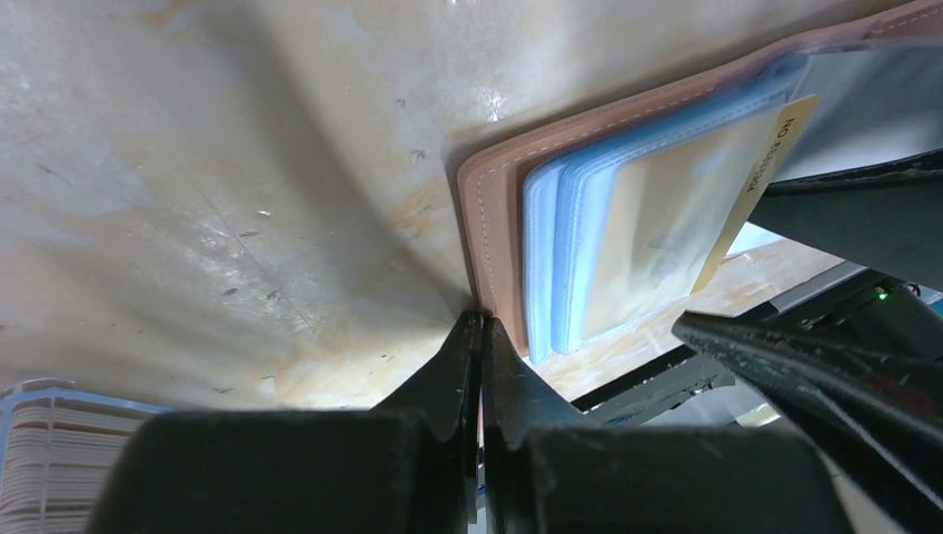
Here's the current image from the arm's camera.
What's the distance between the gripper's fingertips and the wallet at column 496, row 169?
That's about 6.5 centimetres.
